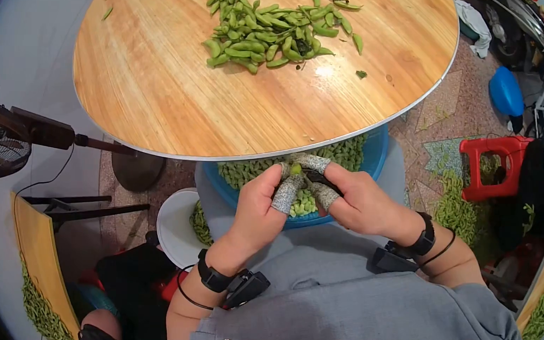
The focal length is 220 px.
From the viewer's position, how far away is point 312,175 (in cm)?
25.5

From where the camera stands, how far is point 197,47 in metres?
0.312

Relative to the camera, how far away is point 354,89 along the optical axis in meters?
0.290

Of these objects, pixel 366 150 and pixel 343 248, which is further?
pixel 366 150

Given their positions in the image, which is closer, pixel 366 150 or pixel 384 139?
pixel 384 139

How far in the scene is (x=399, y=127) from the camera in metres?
1.023

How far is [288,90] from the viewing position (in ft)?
0.974

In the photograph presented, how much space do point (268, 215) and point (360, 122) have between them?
185mm

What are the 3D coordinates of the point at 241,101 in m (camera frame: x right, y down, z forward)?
(-0.045, -0.099, 0.301)

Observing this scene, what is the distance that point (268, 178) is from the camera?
0.252 meters

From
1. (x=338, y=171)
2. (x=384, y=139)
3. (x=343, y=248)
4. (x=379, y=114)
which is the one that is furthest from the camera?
(x=384, y=139)

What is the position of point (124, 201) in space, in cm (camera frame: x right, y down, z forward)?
(-93.3, 20.7, 111.7)

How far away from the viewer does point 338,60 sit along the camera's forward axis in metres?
0.293

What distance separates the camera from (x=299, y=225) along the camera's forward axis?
42.6 centimetres

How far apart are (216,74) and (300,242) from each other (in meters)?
0.316

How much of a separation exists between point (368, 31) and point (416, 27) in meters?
0.125

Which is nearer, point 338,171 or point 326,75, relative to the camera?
point 338,171

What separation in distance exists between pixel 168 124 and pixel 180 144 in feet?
0.136

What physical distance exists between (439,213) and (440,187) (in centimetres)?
15.9

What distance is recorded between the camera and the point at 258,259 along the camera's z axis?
1.253 feet

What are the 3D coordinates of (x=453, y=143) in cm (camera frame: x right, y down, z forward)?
(113.0, -14.8, 99.0)

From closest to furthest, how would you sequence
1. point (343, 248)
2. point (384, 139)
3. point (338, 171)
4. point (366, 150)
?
point (338, 171)
point (343, 248)
point (384, 139)
point (366, 150)

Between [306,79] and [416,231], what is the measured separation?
0.261 meters
